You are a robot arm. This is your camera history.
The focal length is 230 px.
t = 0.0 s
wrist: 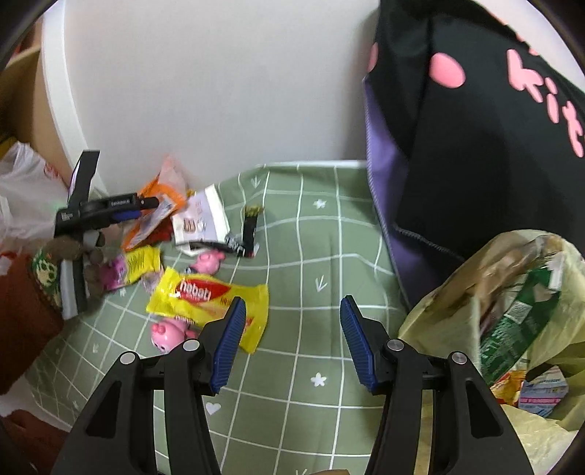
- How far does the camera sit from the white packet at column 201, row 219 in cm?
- The camera is 30.0 cm from the white packet at column 201, row 219.
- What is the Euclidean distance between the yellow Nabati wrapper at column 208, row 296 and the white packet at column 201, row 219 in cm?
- Around 12.4 cm, point to point.
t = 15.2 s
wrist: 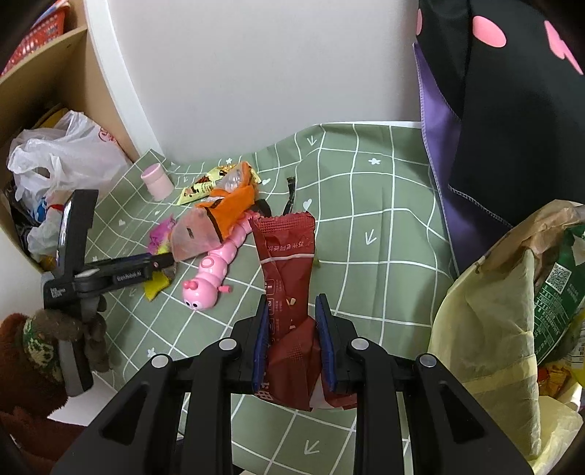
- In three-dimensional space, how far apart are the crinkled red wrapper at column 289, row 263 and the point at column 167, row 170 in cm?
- My estimate is 47.0 cm.
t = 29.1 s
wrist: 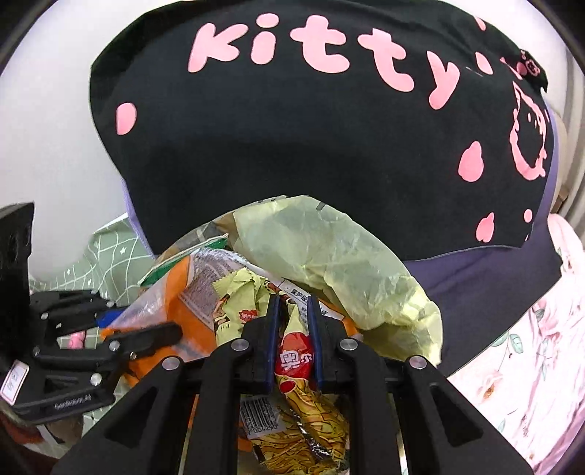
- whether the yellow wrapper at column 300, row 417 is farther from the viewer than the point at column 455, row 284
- no
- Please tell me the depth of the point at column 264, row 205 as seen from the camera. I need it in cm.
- 16.7 cm from the camera.
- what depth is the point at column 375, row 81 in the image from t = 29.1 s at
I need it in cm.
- 15.4 cm.
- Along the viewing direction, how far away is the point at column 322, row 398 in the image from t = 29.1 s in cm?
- The depth is 7.5 cm.
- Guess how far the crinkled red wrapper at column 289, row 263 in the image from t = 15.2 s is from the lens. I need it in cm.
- Maybe 10.3 cm.
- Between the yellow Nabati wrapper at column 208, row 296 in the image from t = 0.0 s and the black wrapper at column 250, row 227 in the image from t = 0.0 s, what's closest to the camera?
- It looks like the yellow Nabati wrapper is nearer.
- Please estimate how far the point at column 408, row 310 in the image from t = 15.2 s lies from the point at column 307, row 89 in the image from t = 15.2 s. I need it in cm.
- Just about 30.5 cm.
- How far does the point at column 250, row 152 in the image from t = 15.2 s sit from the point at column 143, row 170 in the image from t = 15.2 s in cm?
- Just about 25.7 cm.
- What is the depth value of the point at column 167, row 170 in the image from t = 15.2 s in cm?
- The depth is 43.6 cm.
